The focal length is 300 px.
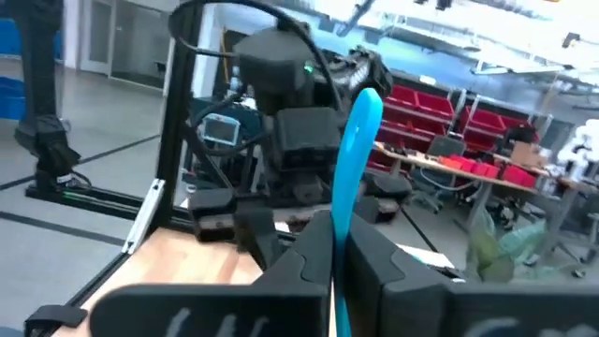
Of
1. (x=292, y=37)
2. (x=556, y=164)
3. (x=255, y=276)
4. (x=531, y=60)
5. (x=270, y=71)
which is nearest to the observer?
(x=270, y=71)

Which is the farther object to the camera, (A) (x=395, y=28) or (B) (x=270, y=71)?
(A) (x=395, y=28)

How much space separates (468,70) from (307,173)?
4.935m

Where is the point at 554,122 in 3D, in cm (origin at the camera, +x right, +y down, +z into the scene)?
(358.3, -67.4, 421.8)

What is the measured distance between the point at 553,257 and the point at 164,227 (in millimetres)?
4069

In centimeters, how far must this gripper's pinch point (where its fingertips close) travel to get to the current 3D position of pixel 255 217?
12.8

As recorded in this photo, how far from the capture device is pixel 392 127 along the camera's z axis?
409.4 cm

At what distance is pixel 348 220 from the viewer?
0.285 feet

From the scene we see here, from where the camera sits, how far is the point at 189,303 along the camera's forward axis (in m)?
0.035

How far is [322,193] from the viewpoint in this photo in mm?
259

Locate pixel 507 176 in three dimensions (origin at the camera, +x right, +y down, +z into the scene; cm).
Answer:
(215.2, 6.8, 311.3)

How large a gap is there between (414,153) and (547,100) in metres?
2.586

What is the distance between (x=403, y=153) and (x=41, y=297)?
3.044m

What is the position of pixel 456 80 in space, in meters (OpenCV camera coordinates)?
(2.250, -1.299, 4.342)

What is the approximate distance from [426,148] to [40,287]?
158.83 inches

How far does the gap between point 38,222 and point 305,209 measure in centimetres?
230.5

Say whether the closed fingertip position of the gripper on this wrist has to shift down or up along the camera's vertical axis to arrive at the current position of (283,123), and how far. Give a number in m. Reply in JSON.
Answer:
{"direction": "up", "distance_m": 0.054}

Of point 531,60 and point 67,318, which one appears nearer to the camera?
point 67,318

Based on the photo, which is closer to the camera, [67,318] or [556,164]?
[67,318]

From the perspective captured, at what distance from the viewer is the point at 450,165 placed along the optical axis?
10.313 feet

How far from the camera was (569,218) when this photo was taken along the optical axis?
2.947 metres

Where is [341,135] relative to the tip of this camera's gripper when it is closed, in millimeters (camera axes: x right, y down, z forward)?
(20, -45, 121)

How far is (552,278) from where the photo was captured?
9.040 feet

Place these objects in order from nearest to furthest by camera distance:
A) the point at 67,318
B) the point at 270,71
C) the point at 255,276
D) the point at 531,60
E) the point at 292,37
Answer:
the point at 270,71, the point at 292,37, the point at 67,318, the point at 255,276, the point at 531,60

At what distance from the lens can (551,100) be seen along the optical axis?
4278 mm

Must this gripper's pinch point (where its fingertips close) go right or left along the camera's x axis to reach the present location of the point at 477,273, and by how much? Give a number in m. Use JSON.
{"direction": "right", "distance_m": 0.299}

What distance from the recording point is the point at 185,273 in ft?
1.722
